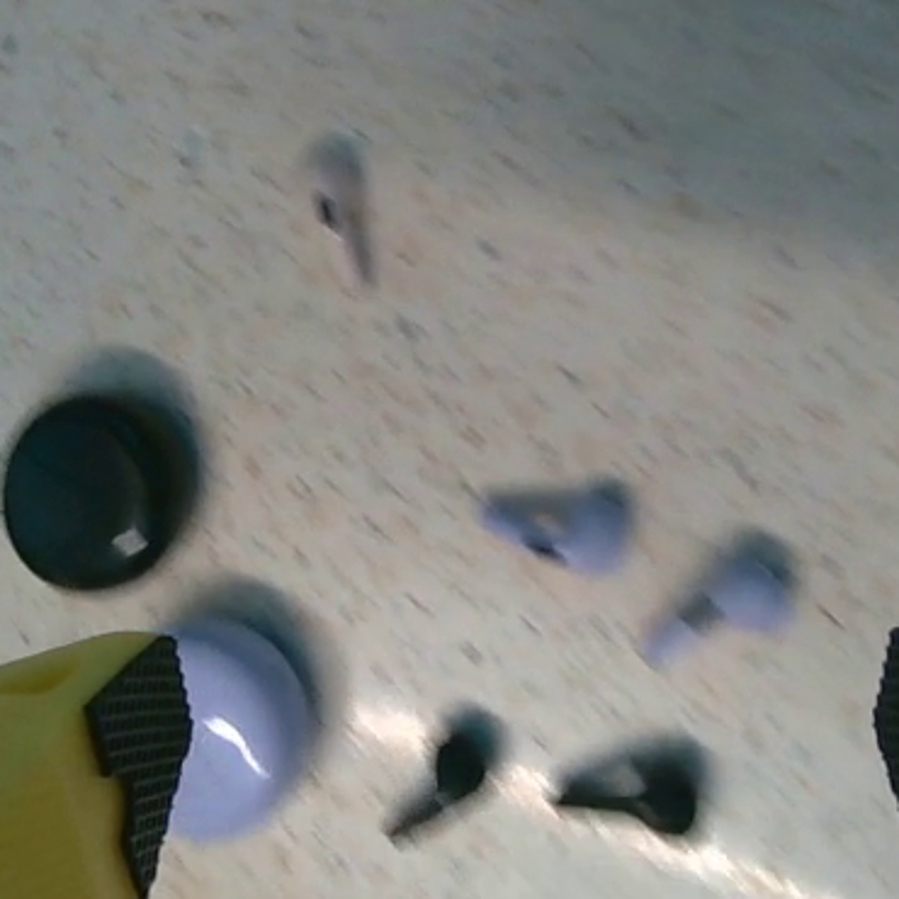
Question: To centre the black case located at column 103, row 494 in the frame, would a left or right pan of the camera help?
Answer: left

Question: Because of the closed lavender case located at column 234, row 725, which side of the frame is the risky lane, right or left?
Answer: left

